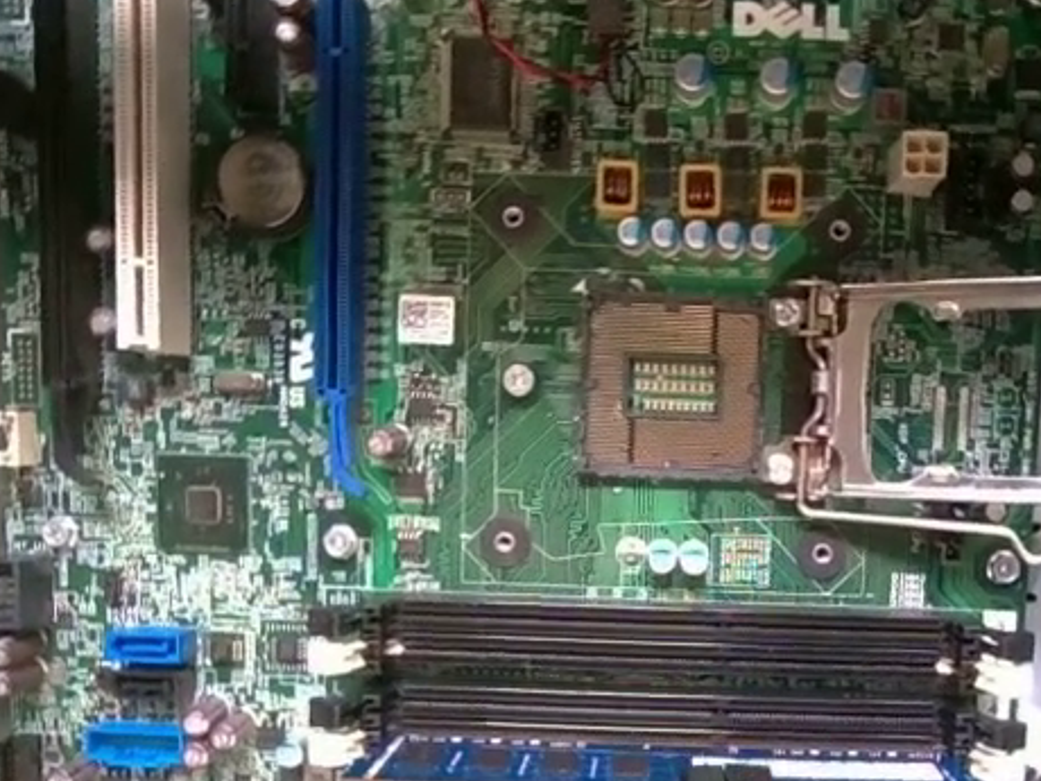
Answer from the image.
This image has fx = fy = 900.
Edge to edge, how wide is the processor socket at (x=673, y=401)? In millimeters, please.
40 millimeters.
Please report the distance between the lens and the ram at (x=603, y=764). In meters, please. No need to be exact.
0.20 meters.
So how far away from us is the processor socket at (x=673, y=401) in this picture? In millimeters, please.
209 millimeters.
